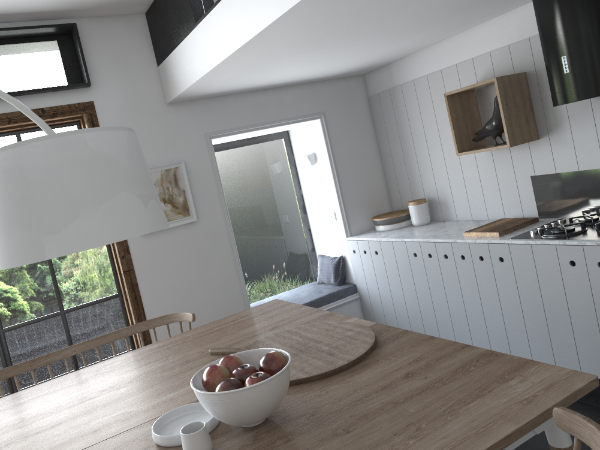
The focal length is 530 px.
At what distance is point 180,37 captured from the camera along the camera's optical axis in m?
3.37

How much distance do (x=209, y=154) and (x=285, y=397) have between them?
2665 mm

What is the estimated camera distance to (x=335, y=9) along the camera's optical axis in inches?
96.6

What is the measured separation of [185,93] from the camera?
3.68 m

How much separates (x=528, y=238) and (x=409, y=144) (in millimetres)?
1646

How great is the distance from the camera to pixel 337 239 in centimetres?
487

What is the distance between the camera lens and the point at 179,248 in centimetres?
397

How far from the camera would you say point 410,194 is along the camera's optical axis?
4.74 metres

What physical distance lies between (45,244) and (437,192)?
369cm

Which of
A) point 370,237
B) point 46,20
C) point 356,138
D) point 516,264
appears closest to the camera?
point 516,264

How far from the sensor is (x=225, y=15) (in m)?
2.78

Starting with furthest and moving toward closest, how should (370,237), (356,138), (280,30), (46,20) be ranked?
(356,138)
(370,237)
(46,20)
(280,30)

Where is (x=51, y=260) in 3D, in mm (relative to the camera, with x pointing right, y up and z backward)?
(-1744, -249, -3648)

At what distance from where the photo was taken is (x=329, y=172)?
4.72 meters

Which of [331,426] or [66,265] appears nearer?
[331,426]

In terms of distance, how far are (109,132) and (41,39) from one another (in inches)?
113

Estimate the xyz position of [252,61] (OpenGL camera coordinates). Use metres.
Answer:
(-0.29, 0.99, -3.14)

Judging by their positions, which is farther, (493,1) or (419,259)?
(419,259)

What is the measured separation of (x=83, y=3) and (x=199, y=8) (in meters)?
0.88

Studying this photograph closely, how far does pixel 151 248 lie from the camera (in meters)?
3.86

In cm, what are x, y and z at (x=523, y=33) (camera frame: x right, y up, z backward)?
(145, 124, -346)

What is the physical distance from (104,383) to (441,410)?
148 centimetres

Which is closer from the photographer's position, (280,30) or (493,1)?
(280,30)
